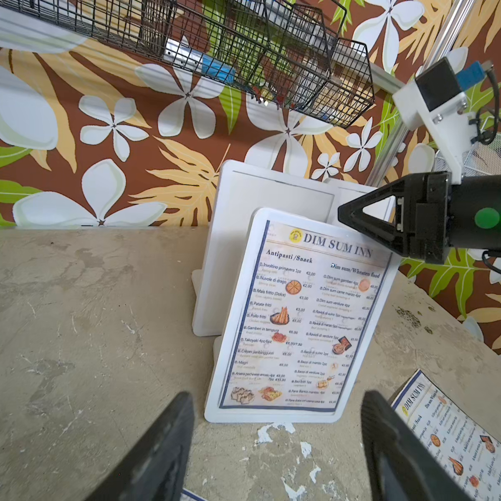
Counting pixel rows from the top of the image, which of the menu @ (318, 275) or the menus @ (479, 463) has the lower row index?
A) the menus
B) the menu
Answer:
B
If a gradient fades the image to black at its top edge, which of the menus or the menu would be dimmed more?
A) the menu
B) the menus
Answer:
A
To help someone find the menus, should I tell them to look left of the menu in the image?
A) yes
B) no
Answer:
B
If the menus were nudged slightly rightward in the image, would it get farther sideways from the menu?
A) no
B) yes
Answer:
B
